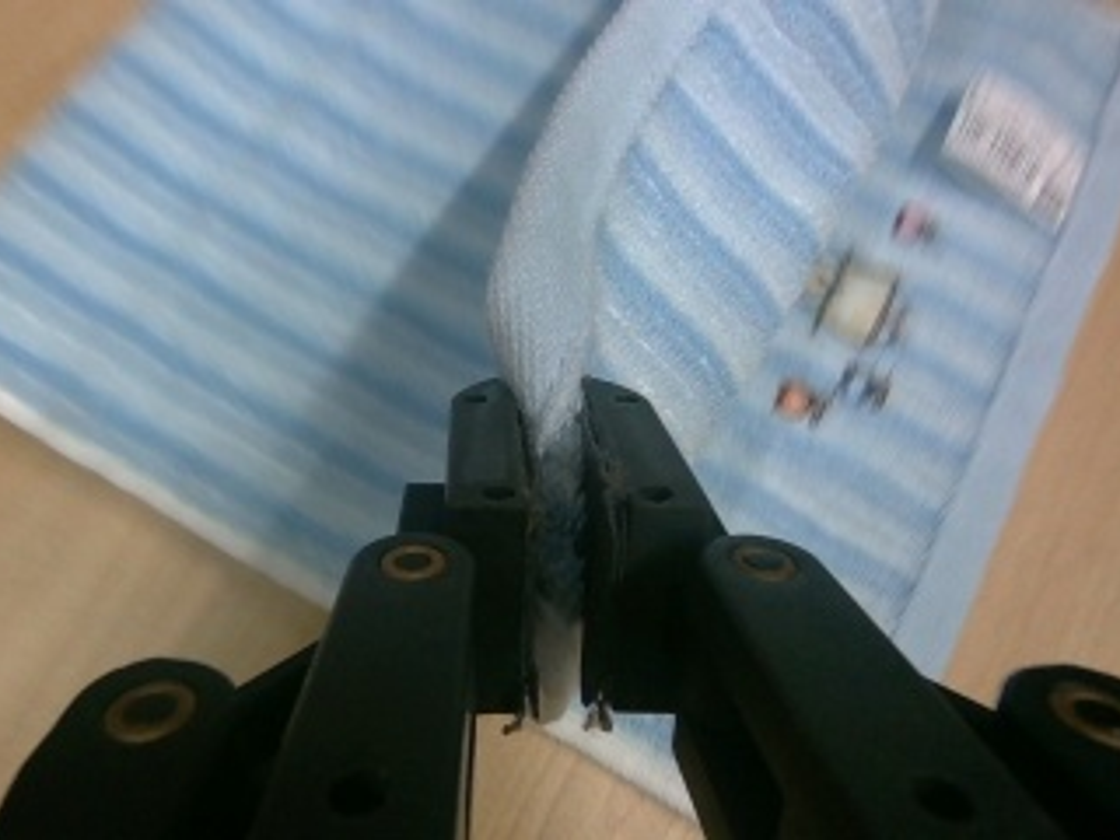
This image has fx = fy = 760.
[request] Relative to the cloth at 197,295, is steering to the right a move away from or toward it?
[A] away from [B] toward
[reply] [A] away from
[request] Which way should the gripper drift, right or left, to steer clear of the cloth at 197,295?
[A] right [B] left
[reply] [A] right
